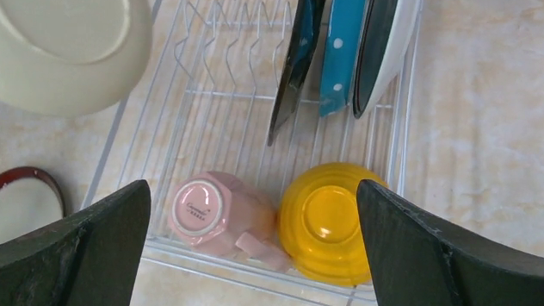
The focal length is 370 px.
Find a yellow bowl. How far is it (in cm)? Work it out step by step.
Position in the image: (324, 224)
Endpoints: (319, 281), (337, 162)
Size in the image = sqrt((337 - 319)**2 + (281 - 162)**2) = 120 px
Physical size ~ 11.8 cm
Distance = focal length * physical size / size in the image = 370 * 11.8 / 120 = 36.4 cm
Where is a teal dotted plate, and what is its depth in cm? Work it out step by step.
Position in the image: (342, 21)
Endpoints: (330, 18), (361, 23)
Size in the image = sqrt((361 - 330)**2 + (23 - 18)**2) = 31 px
Physical size ~ 2.5 cm
Distance = focal length * physical size / size in the image = 370 * 2.5 / 31 = 29.8 cm
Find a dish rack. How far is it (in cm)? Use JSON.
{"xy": [217, 90], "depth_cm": 52.1}
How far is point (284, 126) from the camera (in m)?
0.470
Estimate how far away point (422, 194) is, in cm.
39.5
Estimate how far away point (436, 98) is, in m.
0.426
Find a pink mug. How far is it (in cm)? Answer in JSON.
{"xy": [213, 211], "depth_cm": 31.3}
